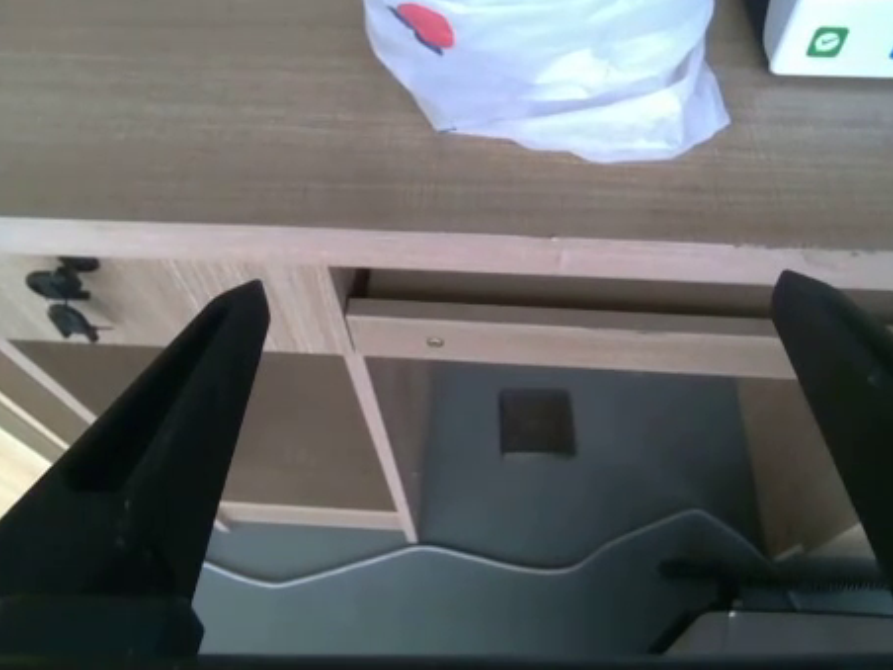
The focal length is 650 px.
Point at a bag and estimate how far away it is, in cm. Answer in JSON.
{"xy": [546, 56], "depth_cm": 25.1}
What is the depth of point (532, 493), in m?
0.85
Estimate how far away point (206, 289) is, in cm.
36.0
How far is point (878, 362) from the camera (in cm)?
9.7
